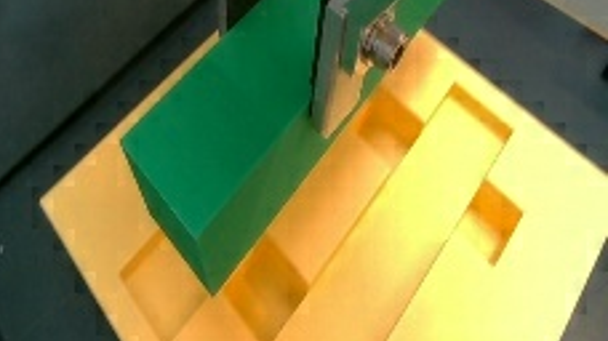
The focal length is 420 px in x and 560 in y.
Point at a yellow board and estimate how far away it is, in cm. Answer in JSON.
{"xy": [401, 321], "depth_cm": 20.1}
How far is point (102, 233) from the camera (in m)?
0.224
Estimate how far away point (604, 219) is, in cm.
21.6
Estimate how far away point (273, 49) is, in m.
0.142
